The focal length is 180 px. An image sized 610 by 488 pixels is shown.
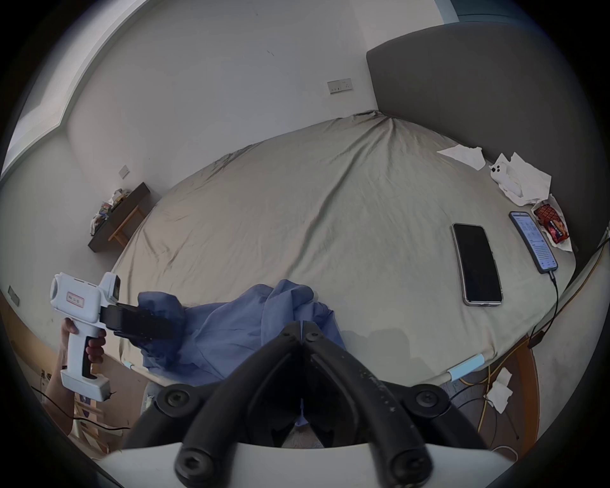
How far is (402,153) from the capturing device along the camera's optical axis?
49.1 centimetres

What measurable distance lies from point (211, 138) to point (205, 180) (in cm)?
50.8

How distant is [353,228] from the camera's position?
1.103ft

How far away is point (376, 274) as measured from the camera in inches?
10.22

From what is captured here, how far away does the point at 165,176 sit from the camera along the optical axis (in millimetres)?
1316

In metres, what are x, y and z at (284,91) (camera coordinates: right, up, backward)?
(-0.147, 1.087, -0.980)

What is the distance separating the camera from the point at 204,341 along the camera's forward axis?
23.2cm

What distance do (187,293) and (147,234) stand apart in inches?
29.60

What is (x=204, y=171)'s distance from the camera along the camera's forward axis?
3.908 ft

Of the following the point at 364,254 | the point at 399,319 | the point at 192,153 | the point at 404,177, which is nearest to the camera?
the point at 399,319

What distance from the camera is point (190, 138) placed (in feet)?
3.704

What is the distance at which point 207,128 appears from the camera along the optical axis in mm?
1098

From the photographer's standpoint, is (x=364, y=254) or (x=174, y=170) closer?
(x=364, y=254)

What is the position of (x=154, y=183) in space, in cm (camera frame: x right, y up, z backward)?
(-152.4, 61.5, -134.1)

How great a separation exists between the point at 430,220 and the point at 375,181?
0.185 m

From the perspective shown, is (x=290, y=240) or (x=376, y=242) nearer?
(x=376, y=242)

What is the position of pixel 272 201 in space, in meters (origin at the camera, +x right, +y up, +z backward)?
(-0.094, 0.121, -0.498)

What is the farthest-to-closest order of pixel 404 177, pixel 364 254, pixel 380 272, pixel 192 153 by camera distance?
pixel 192 153, pixel 404 177, pixel 364 254, pixel 380 272

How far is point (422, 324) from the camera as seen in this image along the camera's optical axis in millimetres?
187

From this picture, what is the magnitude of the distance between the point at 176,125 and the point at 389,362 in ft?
5.960

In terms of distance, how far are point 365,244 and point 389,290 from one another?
3.79 inches

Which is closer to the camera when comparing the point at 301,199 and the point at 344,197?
the point at 344,197

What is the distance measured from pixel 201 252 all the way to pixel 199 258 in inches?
0.95
